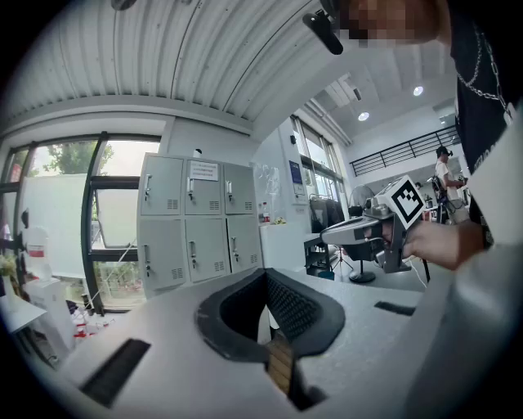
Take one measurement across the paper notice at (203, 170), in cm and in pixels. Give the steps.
Real span ≈ 22.3 cm
Endpoints: (189, 169), (218, 172)
Apparent span = √((218 - 189)² + (172 - 169)²) = 29 px
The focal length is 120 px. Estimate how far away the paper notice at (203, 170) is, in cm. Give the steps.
Depth = focal length · real span / apparent span = 120 · 22.3 / 29 = 92.3 cm
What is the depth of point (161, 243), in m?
0.62
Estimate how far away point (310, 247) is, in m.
2.13
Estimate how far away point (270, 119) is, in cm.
149.4
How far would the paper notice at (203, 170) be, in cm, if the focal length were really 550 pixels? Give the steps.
Depth = focal length · real span / apparent span = 550 · 22.3 / 29 = 422.9 cm
